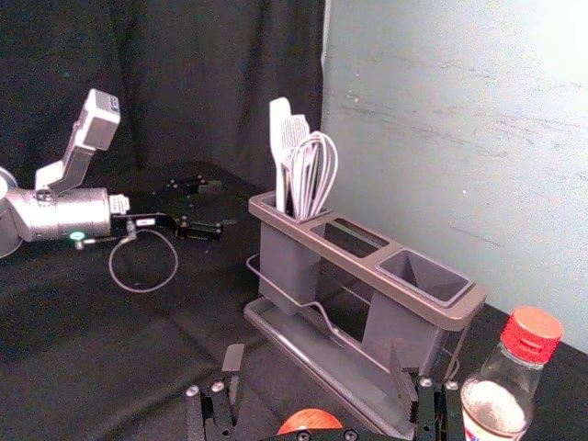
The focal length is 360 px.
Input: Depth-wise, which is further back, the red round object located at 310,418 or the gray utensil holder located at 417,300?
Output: the red round object
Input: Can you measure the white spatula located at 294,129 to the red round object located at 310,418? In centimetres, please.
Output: 26.5 centimeters
